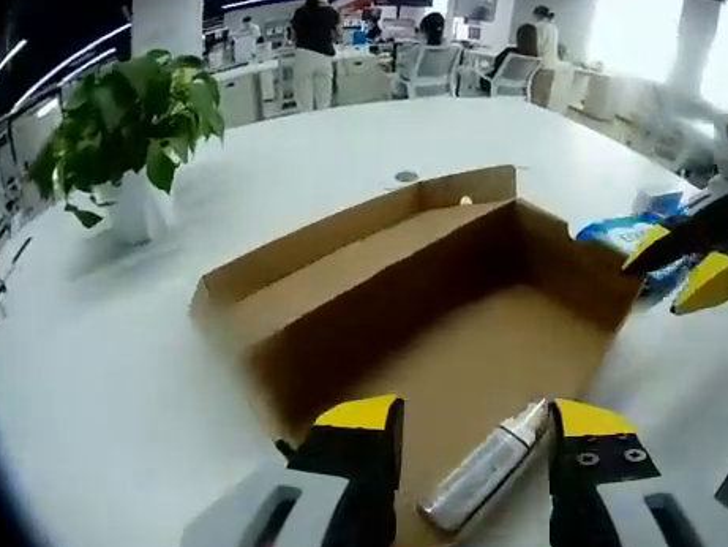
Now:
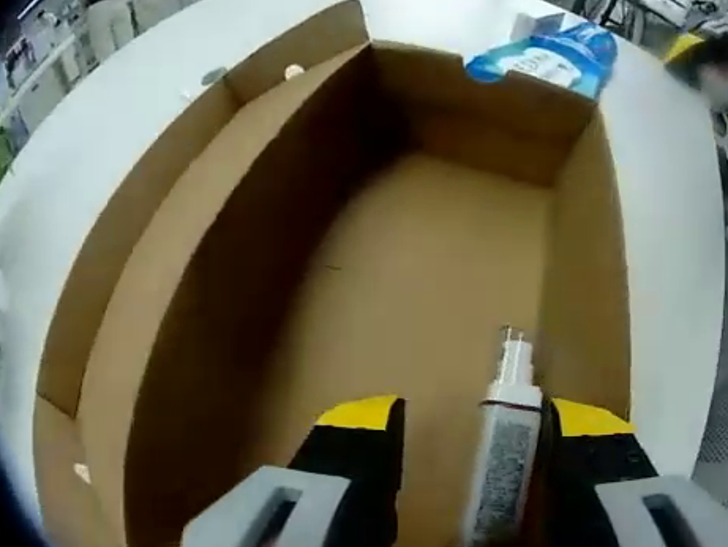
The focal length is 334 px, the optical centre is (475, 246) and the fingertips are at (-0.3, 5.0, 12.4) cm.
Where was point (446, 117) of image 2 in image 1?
[554, 263]
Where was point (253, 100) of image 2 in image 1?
[433, 209]
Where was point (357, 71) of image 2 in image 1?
[502, 216]
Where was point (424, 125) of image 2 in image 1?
[539, 266]
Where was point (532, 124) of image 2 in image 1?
[610, 281]
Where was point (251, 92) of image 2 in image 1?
[434, 203]
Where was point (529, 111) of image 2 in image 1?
[610, 271]
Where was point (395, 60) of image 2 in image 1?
[528, 215]
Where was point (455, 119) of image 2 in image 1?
[560, 266]
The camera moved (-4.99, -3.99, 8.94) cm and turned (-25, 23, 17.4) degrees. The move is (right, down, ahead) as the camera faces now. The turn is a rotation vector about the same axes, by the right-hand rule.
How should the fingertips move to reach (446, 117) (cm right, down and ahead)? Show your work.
Match in image 1: (554, 263)
Lens distortion: too large to triangulate
Depth ≈ 21.3 cm
Right of the camera ≈ -2.0 cm
Down from the camera ≈ -8.7 cm
Offset = (right, down, depth) - fingertips = (-2.0, -8.7, 21.3) - (-0.3, 5.0, 12.4) = (-1.7, -13.7, 8.9) cm
Would the fingertips close on that exact spot? no
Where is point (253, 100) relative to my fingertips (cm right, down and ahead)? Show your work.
Match in image 1: (433, 209)
Lens distortion: too large to triangulate
Depth ≈ 20.6 cm
Right of the camera ≈ -17.9 cm
Down from the camera ≈ -11.8 cm
Offset = (right, down, depth) - fingertips = (-17.9, -11.8, 20.6) - (-0.3, 5.0, 12.4) = (-17.6, -16.8, 8.2) cm
Would the fingertips close on that exact spot? no
